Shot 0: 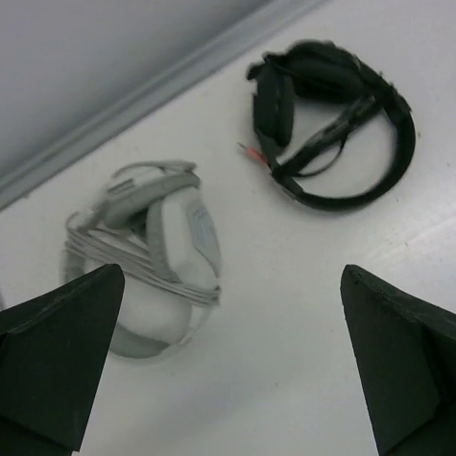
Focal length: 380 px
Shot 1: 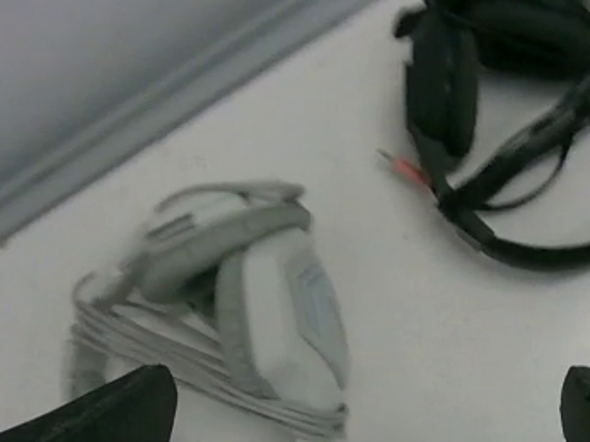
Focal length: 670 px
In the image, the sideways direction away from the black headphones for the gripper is left.
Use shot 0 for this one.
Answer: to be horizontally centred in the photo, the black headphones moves left.
